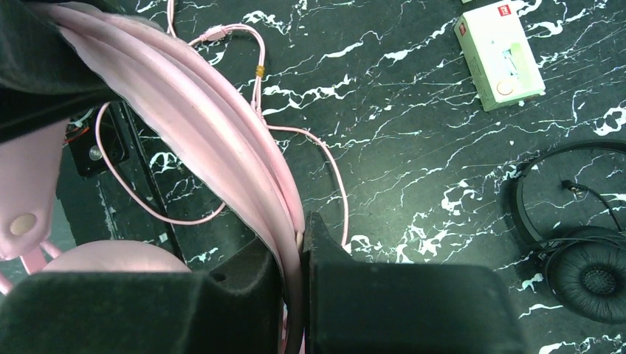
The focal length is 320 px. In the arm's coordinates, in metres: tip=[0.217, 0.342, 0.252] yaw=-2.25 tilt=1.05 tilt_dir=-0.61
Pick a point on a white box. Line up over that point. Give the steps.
White box: at (488, 27)
Going straight down, the gripper lands at: (296, 218)
Offset right in the picture ≈ 0.184 m
Offset up in the picture ≈ 0.216 m
Picture right, in the arm's axes = (cos(yaw), sin(yaw)) = (cos(-2.25), sin(-2.25)) = (-0.628, -0.778)
Picture up, in the arm's axes = (-sin(yaw), cos(yaw)) = (0.778, -0.628)
Move = offset right * picture right + offset up * picture up = 0.184 * (-0.628, -0.778) + 0.216 * (0.778, -0.628) = (0.052, -0.279) m
Goal = tip + move = (0.217, 0.342) + (0.052, -0.279) = (0.269, 0.063) m
Length of the move = sqrt(0.052^2 + (-0.279)^2) = 0.284 m
Already lined up (within 0.02 m)? 0.284 >= 0.02, so no
